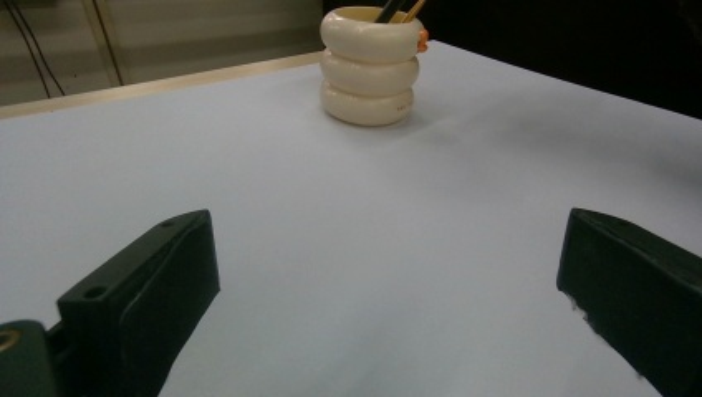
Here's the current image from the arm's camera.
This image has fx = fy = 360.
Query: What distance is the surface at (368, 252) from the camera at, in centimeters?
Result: approx. 23.2 cm
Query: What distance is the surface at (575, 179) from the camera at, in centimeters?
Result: approx. 32.1 cm
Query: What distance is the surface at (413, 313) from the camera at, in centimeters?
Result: approx. 19.8 cm
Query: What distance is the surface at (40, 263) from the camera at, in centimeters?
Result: approx. 20.7 cm
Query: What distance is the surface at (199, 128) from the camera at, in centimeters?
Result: approx. 34.7 cm
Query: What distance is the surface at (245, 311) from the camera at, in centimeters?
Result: approx. 19.2 cm
